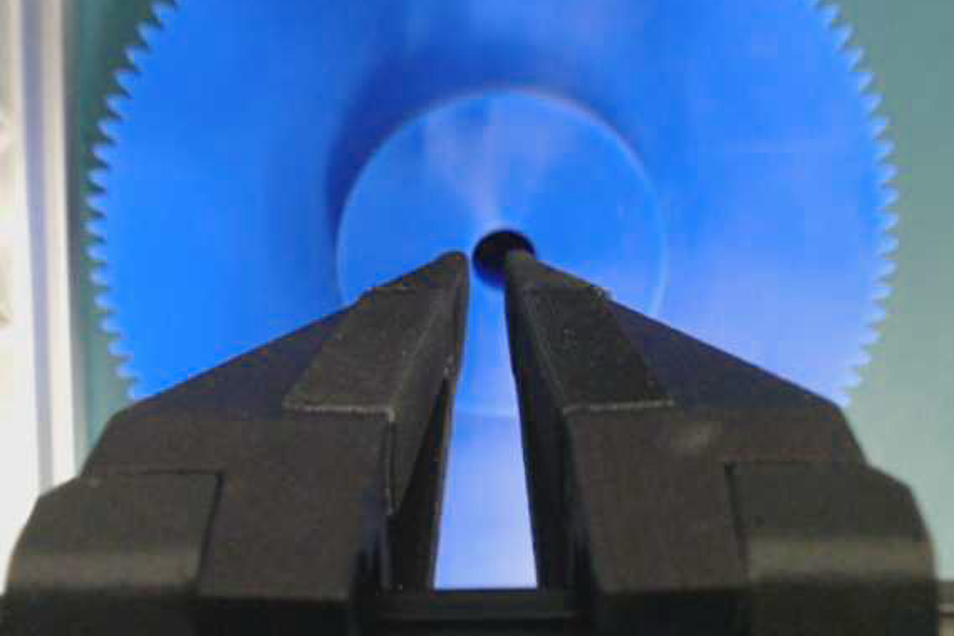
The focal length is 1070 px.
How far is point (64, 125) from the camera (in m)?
0.205
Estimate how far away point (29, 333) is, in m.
0.204
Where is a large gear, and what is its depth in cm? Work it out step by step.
Pixel: (502, 49)
Edges: (113, 113), (883, 117)
Apparent size = sqrt((883 - 113)**2 + (117 - 113)**2) = 770 px
True size ~ 15.1 cm
Depth = focal length * true size / apparent size = 1070 * 15.1 / 770 = 21.0 cm
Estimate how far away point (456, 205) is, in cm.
19.9
